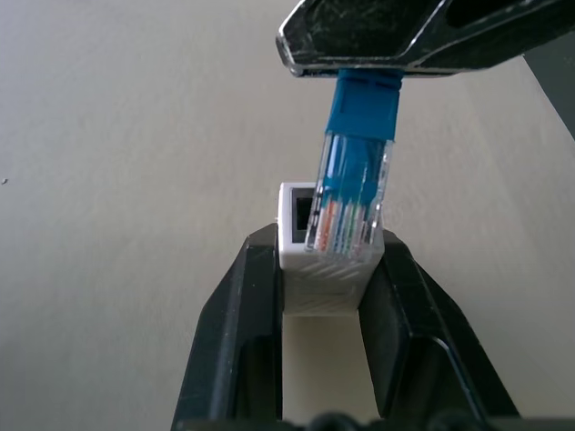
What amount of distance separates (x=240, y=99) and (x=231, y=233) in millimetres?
68

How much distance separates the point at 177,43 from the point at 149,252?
4.35 inches

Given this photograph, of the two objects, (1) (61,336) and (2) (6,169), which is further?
(2) (6,169)

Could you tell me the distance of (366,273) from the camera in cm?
7.2

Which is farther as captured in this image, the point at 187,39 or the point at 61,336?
the point at 187,39

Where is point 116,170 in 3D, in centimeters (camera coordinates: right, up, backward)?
(-5.9, 1.6, -12.4)

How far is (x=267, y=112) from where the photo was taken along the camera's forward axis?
15.3cm

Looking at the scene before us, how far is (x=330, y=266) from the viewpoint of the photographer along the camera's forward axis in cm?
7.1

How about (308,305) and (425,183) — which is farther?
(425,183)

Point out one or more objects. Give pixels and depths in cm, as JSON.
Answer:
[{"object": "white coupler", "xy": [325, 271], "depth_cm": 7.2}]

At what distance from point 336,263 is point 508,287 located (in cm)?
8.6

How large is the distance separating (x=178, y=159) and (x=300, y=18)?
0.269 ft

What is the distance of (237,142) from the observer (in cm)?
14.1

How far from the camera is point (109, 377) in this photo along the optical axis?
89 millimetres

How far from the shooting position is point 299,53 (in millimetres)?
63

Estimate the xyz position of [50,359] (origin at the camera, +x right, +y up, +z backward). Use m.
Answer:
(-0.060, -0.037, -0.089)

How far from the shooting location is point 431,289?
0.066 meters

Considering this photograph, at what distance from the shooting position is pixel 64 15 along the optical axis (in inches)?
6.52
